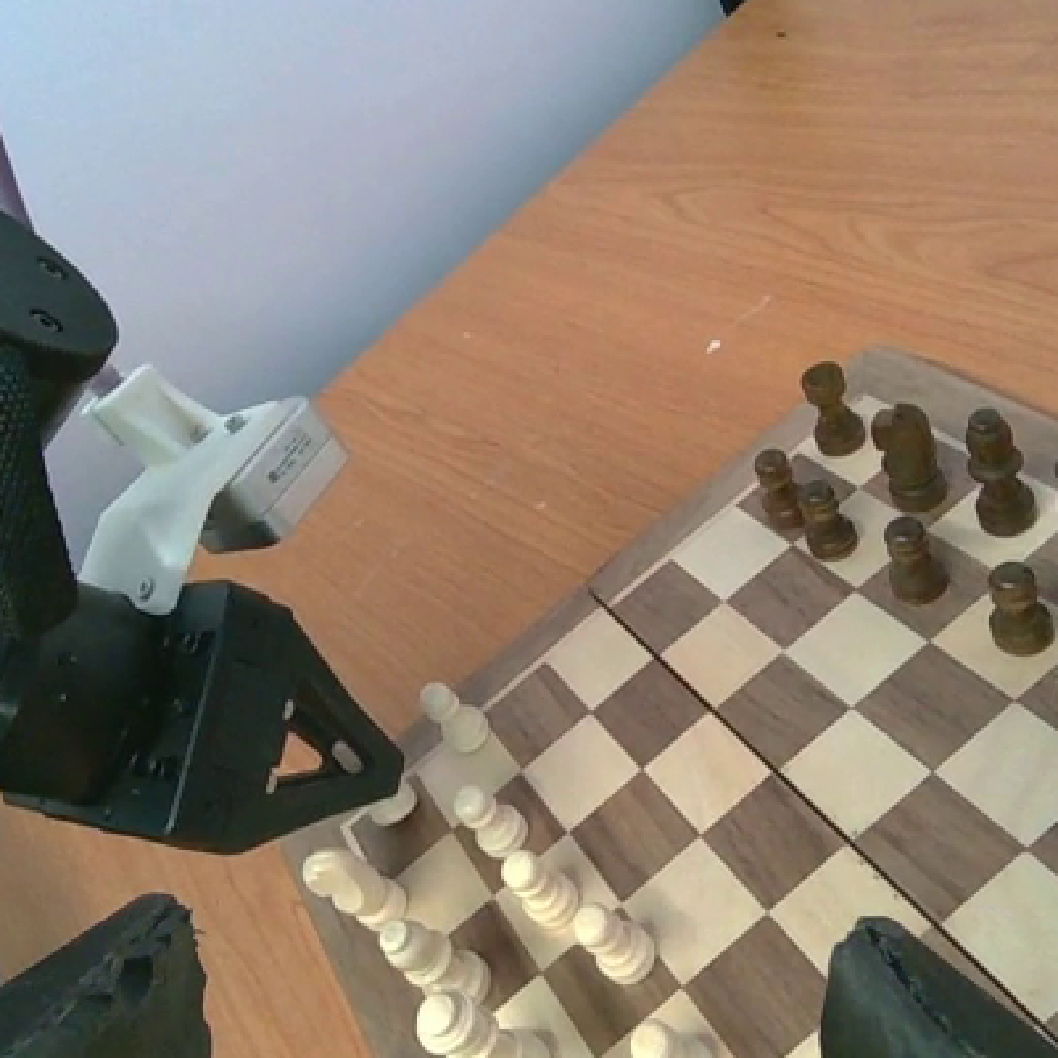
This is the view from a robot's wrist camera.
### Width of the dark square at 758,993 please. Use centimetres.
2.9

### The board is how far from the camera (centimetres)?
30.1

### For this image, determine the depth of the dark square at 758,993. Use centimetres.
26.1

